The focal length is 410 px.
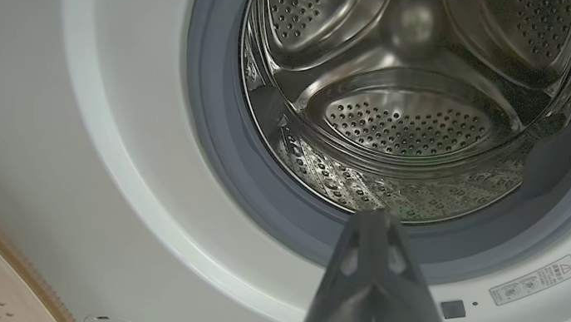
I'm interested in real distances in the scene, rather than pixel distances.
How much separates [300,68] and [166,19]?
1.380 ft

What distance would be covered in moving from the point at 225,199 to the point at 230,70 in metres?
0.12

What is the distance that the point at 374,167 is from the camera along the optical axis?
30.21 inches

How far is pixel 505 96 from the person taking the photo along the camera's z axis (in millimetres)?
641

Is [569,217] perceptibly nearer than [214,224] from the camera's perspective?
Yes

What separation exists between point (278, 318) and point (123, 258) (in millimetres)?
167

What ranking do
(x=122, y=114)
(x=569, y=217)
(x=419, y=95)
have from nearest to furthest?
(x=569, y=217)
(x=122, y=114)
(x=419, y=95)

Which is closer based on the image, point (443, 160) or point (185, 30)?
point (185, 30)

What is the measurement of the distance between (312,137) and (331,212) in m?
0.33

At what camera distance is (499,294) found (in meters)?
0.36

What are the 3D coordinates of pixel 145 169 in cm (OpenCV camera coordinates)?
(-12.3, 0.9, 41.0)

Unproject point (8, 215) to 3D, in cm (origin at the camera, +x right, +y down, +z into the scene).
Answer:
(-27.1, 5.7, 47.0)

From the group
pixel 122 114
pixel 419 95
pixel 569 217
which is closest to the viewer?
pixel 569 217

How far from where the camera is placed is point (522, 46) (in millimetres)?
585

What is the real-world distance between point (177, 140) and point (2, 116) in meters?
0.14

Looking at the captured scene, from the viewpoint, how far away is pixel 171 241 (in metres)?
0.43

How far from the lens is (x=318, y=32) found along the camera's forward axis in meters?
0.70

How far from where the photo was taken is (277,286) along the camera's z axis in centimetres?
43.9

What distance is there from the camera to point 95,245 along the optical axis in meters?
0.45

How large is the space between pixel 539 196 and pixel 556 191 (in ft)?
0.08

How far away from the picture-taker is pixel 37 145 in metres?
0.41

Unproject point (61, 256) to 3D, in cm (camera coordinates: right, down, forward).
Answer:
(-22.8, 10.1, 47.9)

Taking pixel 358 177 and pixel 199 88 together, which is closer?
pixel 199 88
